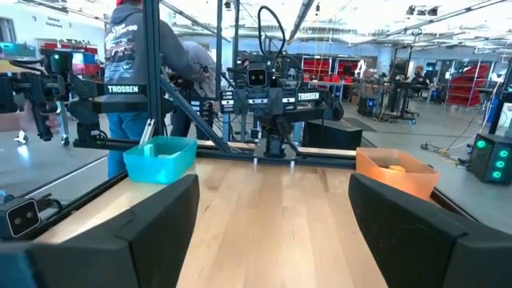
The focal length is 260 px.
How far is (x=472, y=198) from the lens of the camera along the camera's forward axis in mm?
2212

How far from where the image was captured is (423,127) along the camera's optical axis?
415.9 centimetres

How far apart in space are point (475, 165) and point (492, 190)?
458 millimetres

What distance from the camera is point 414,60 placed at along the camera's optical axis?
4.31 metres

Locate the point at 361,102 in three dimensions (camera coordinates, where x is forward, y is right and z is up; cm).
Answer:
(449.5, 183.8, 71.5)

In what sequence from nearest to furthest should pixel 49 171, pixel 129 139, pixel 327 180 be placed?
pixel 327 180 < pixel 129 139 < pixel 49 171

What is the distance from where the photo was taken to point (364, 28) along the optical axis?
4.09 m

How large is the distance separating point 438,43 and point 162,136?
500.3 cm

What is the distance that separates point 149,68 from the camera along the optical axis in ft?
2.41

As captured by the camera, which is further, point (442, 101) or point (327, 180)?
point (442, 101)

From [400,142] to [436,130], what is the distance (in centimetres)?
116.8

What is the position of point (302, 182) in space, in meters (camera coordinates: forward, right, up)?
(0.625, 0.113, -0.093)

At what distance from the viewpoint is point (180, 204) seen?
81 millimetres

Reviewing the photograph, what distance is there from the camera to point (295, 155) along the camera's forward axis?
2.503 feet

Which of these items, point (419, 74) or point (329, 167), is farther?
point (419, 74)

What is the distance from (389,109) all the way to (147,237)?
5.07m

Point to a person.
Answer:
(140,56)

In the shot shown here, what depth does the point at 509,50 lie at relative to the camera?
13.207 feet
